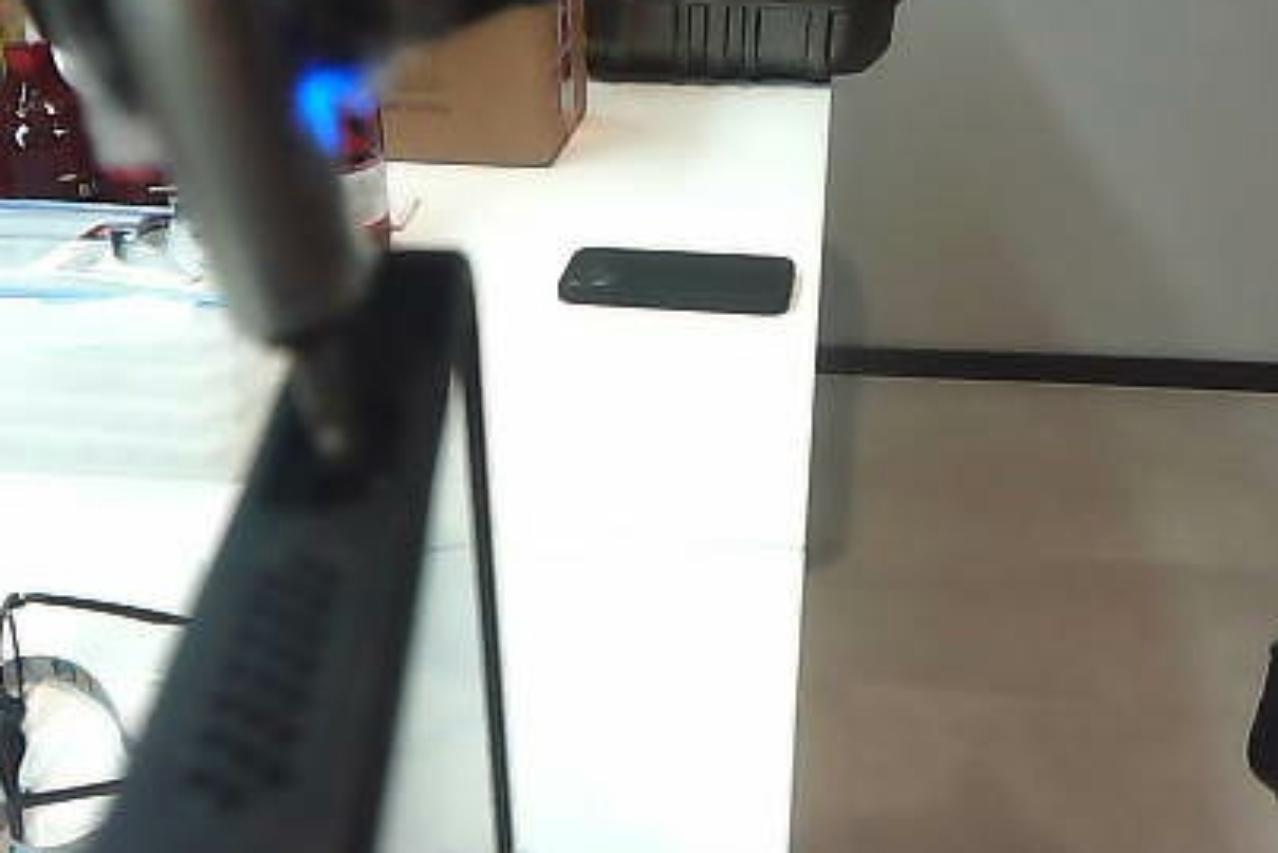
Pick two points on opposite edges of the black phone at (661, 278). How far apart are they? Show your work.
Physical span ≈ 16.2 cm
Edge pixels: (563, 273), (791, 286)
Apparent span = √((791 - 563)² + (286 - 273)²) = 228 px
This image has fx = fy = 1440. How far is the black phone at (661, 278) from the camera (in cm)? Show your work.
Depth = focal length · physical span / apparent span = 1440 · 16.2 / 228 = 102.3 cm
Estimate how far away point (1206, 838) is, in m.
1.483
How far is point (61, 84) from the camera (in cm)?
98.8
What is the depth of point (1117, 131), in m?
2.119
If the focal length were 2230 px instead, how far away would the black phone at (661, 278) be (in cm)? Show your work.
Depth = focal length · physical span / apparent span = 2230 · 16.2 / 228 = 158.4 cm
